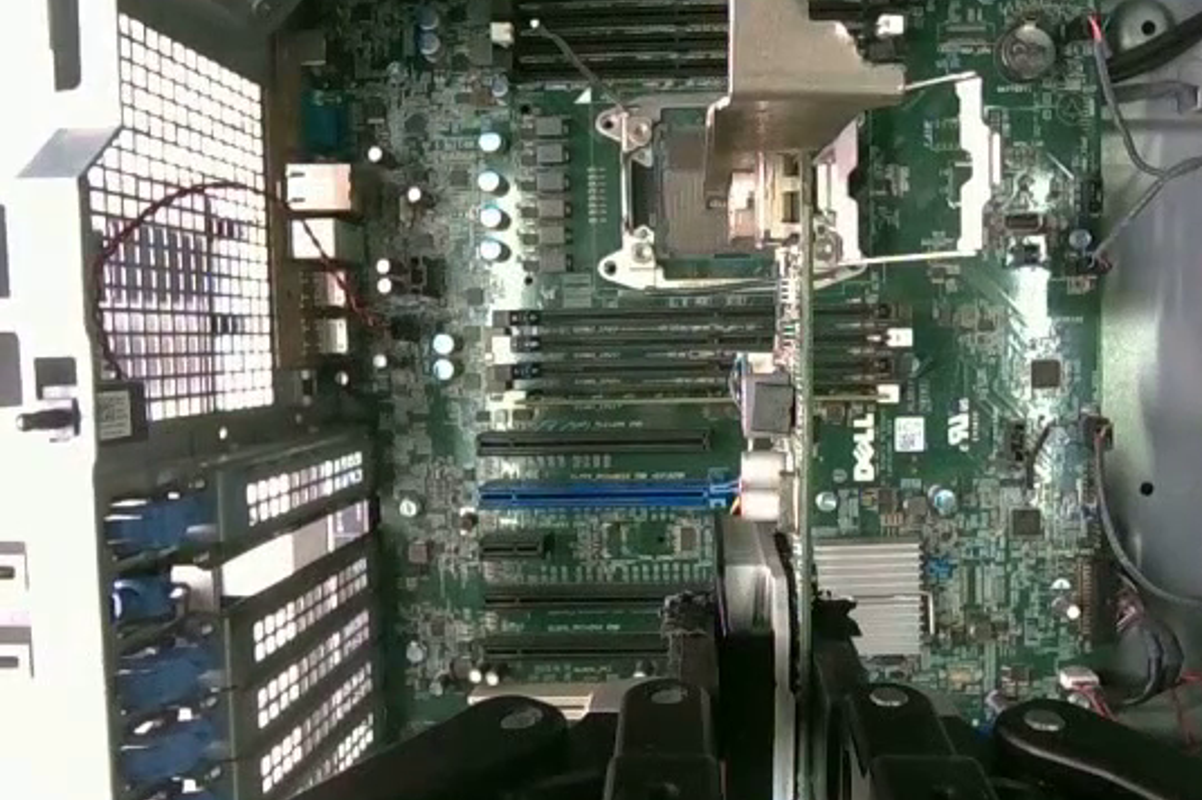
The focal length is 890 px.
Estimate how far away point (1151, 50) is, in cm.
34.7
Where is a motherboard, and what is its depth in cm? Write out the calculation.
Location: (652, 338)
Edges: (365, 348), (1097, 330)
Size in pixels = √((1097 − 365)² + (348 − 330)²) = 732 px
Actual size ≈ 28.5 cm
Distance from the camera = focal length × actual size ÷ size in pixels = 890 × 28.5 ÷ 732 = 34.7 cm
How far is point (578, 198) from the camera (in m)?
0.34
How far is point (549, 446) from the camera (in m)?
0.34
